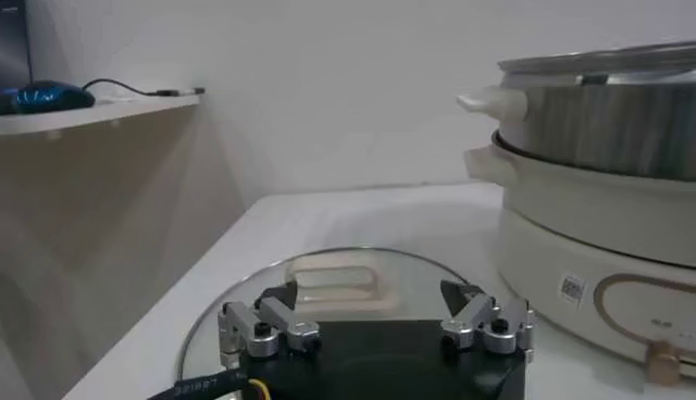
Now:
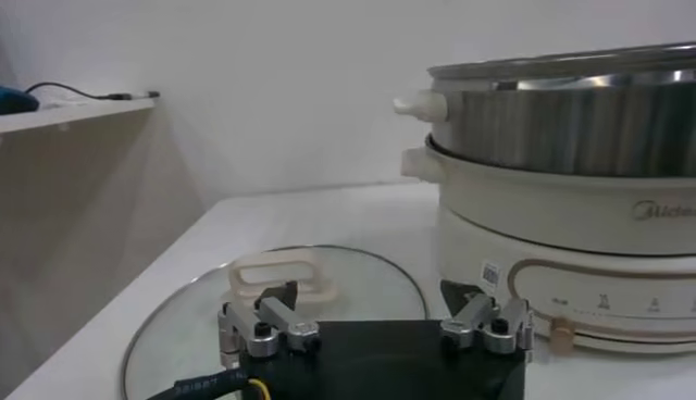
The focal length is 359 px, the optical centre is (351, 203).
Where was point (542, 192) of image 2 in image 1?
[645, 200]
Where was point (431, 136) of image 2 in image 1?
[498, 134]
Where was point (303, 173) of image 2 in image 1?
[346, 171]
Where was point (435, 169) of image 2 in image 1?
[506, 170]
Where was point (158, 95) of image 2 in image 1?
[203, 91]
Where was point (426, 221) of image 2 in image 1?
[479, 224]
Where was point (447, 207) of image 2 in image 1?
[516, 211]
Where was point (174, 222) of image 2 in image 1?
[215, 218]
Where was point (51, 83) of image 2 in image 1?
[106, 79]
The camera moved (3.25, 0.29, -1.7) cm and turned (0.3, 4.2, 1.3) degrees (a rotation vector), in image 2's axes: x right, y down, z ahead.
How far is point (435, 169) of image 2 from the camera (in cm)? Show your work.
Match in image 1: (506, 170)
Lens distortion: small
With the camera's turn undone = (506, 170) rotated by (-0.3, -4.2, -1.3) degrees = (475, 170)
Shift in x = 475 - 435 = 40 px
Pixels from centre = 475 - 351 = 124 px
Depth = (focal length × move right - pixels from centre × move ahead) / shift = (359 × 3.25 - 124 × (-1.7)) / 40 = (1166.75 - (-210.8)) / 40 = 1377.55 / 40 = 34.4 cm
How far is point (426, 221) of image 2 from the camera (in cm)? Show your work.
Match in image 1: (479, 224)
Lens distortion: small
With the camera's turn undone = (479, 224) rotated by (-0.3, -4.2, -1.3) degrees = (451, 223)
Shift in x = 451 - 426 = 25 px
Pixels from centre = 451 - 351 = 100 px
Depth = (focal length × move right - pixels from centre × move ahead) / shift = (359 × 3.25 - 100 × (-1.7)) / 25 = (1166.75 - (-170)) / 25 = 1336.75 / 25 = 53.5 cm
